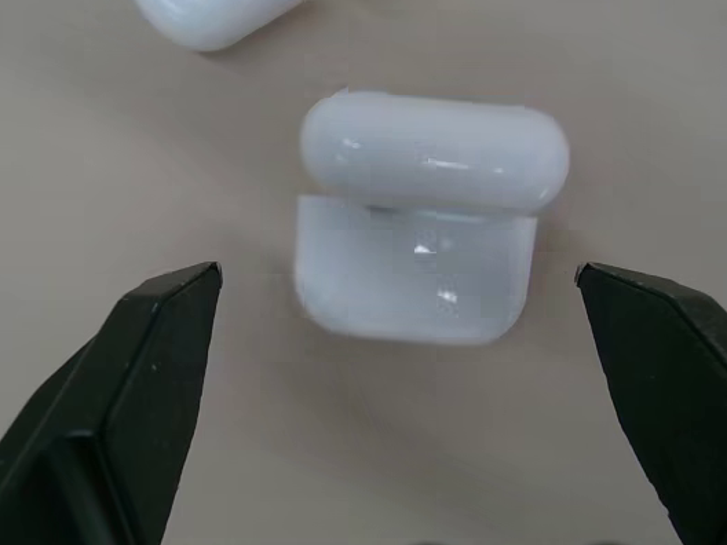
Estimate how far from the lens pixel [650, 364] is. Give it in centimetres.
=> About 7.9 centimetres
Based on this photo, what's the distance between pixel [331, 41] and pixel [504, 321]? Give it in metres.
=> About 0.066 metres
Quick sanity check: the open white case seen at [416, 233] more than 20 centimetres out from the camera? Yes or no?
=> No
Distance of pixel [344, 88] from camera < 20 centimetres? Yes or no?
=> Yes
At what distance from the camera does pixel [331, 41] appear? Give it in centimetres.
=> About 10.9 centimetres
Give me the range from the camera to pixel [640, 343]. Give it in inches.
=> About 3.2 inches
